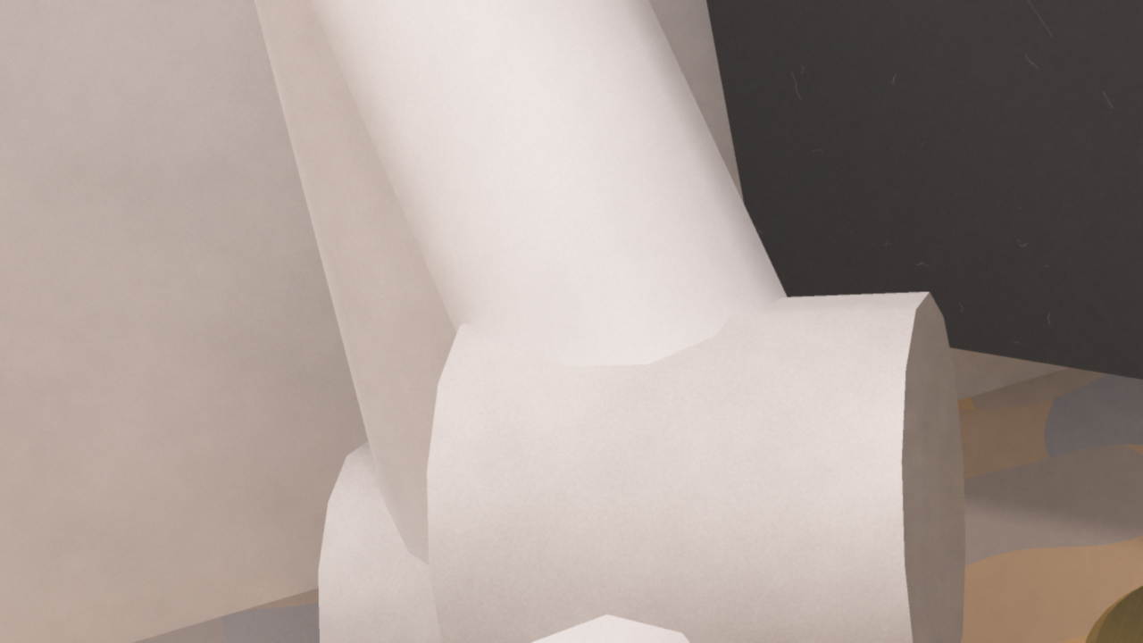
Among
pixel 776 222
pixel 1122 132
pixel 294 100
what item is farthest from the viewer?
pixel 776 222

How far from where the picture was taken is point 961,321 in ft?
3.177

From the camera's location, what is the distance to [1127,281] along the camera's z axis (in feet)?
3.032

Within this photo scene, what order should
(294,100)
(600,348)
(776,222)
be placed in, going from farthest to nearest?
(776,222) > (294,100) > (600,348)

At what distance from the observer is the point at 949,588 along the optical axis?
2.311ft

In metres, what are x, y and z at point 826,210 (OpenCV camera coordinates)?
(0.084, -0.037, 0.968)

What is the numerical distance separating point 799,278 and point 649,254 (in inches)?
12.60

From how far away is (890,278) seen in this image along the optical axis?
97.2 centimetres

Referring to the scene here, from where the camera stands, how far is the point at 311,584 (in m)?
1.083

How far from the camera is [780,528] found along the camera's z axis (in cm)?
64.7

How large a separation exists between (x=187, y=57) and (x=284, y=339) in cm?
11.7

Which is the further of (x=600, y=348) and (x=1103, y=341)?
(x=1103, y=341)

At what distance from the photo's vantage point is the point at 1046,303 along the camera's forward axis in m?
0.946

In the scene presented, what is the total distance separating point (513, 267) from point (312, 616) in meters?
0.415

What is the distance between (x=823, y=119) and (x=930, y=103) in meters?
0.040

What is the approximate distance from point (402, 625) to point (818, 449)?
0.847 ft

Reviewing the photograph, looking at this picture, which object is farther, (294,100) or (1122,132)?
(1122,132)

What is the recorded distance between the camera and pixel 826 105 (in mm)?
941

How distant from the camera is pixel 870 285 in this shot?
3.211ft

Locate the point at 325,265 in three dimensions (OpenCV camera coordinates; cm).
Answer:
(-7.0, -1.6, 83.9)

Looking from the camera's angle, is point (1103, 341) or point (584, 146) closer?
point (584, 146)

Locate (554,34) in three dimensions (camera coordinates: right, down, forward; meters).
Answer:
(-0.004, -0.067, 0.690)
